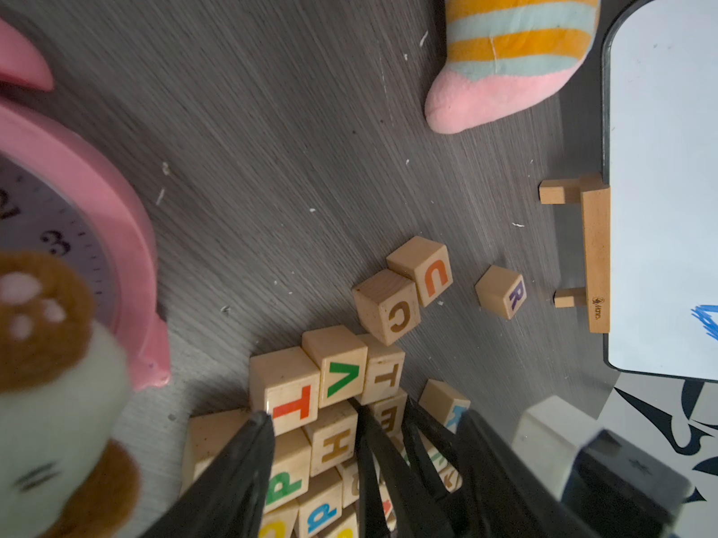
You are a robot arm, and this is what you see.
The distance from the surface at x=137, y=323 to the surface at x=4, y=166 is 51 mm.
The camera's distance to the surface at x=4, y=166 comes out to 79 mm.
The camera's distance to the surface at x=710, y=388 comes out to 647 mm.
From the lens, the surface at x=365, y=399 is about 184 mm away.
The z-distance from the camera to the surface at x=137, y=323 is 97 mm.
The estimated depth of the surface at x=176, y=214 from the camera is 128 mm.
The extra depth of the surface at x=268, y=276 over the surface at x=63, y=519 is 86 mm.
